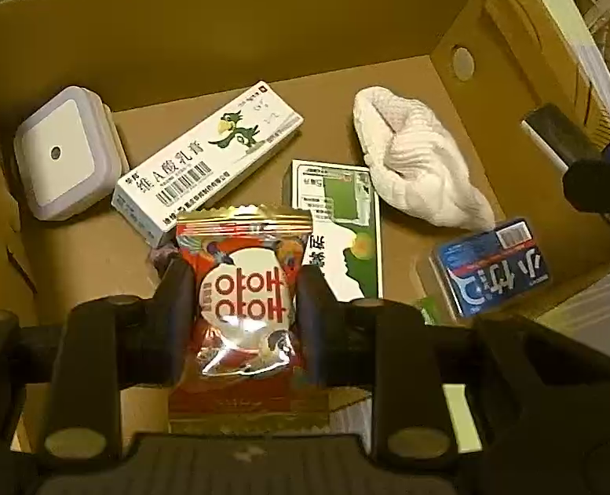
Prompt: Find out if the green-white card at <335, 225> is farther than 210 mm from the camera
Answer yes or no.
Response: Yes.

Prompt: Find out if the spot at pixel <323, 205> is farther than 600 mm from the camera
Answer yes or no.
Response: No.

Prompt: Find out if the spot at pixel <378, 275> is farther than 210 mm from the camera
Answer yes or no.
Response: Yes.

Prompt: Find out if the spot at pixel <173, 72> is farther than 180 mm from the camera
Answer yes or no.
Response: Yes.

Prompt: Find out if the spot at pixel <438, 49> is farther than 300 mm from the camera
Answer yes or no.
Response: Yes.

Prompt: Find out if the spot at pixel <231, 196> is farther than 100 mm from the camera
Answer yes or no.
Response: Yes.

